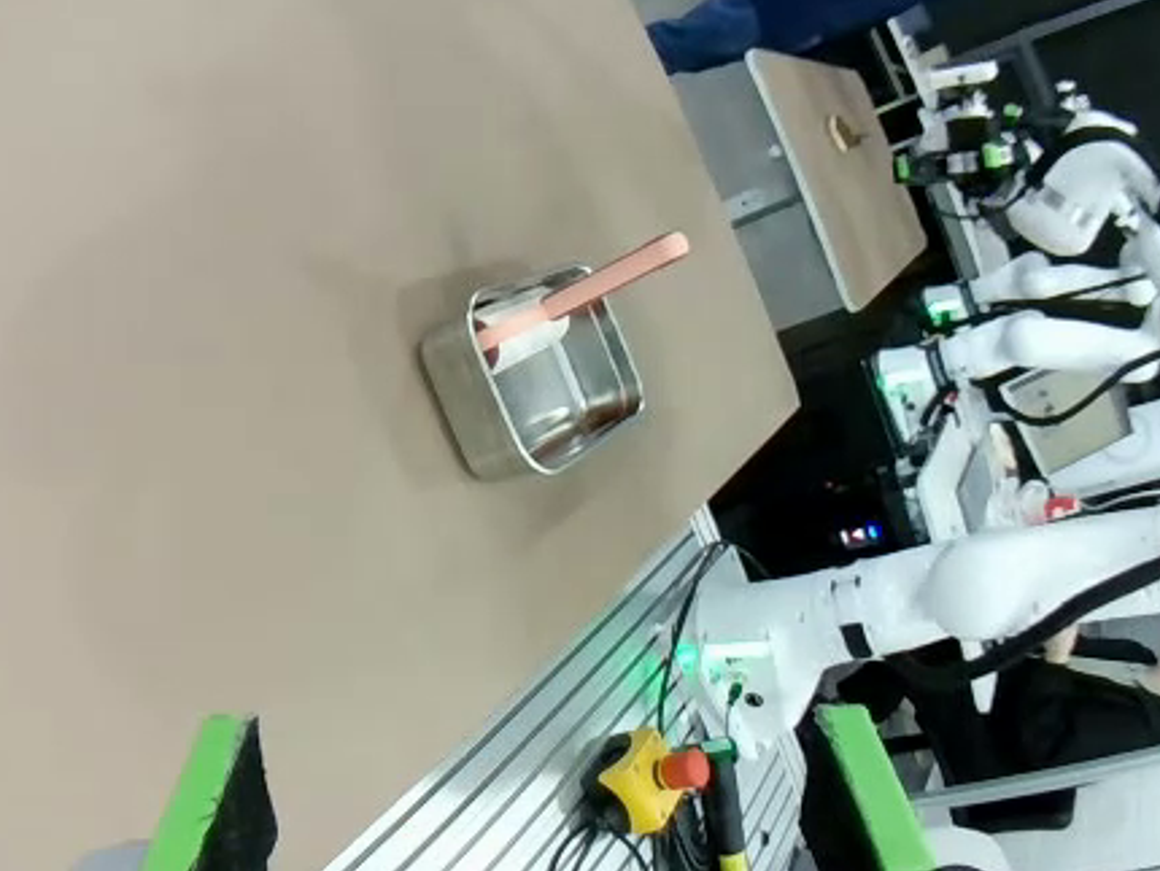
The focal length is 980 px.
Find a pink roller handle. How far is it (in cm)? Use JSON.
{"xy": [667, 249], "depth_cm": 59.3}
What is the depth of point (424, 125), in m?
0.71
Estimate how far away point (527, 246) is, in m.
0.78
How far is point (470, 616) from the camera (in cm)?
61.6
